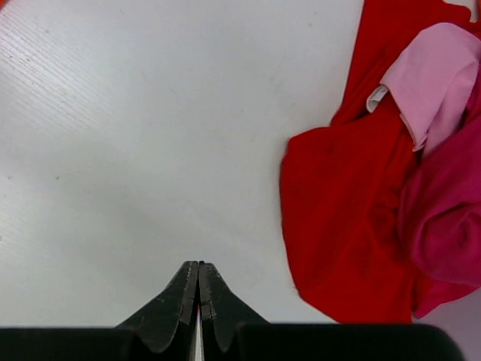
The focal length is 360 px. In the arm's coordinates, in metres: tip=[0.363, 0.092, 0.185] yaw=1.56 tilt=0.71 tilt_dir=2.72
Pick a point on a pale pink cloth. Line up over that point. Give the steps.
Pale pink cloth: pixel (430, 82)
Going straight down, the gripper lands at: (132, 200)
Gap right in the picture ≈ 0.236 m
Gap up in the picture ≈ 0.099 m
Picture right, in the arm's axes = (cos(yaw), sin(yaw)) = (cos(1.56), sin(1.56)) = (0.011, 1.000)
Picture up, in the arm's axes = (-sin(yaw), cos(yaw)) = (-1.000, 0.011)
Move = gap right · picture right + gap up · picture up = 0.236 · (0.011, 1.000) + 0.099 · (-1.000, 0.011) = (-0.096, 0.237) m
Goal = tip + move = (0.363, 0.092) + (-0.096, 0.237) = (0.267, 0.329) m
Length of the move = √((-0.096)² + 0.237²) = 0.256 m
Already lined up (within 0.02 m)? 0.256 ≥ 0.02, so no
